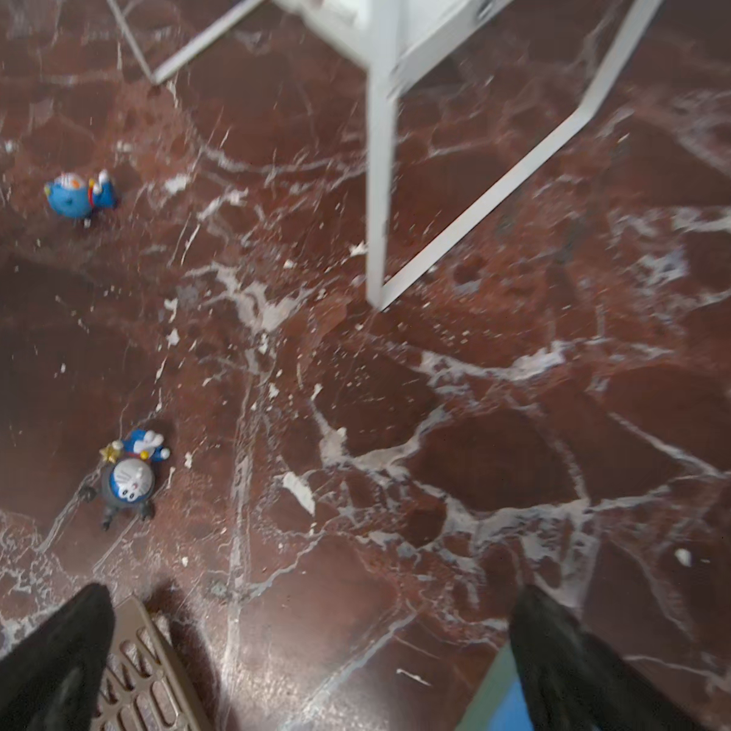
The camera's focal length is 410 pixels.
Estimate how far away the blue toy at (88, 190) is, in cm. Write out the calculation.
Real span ≈ 4.7 cm
Edges: (50, 206), (111, 181)
Span in pixels = √((111 − 50)² + (206 − 181)²) = 66 px
Depth = focal length × real span / span in pixels = 410 × 4.7 / 66 = 29.2 cm
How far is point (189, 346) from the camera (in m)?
0.286
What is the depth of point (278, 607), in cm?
23.2
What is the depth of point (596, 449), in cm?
23.2
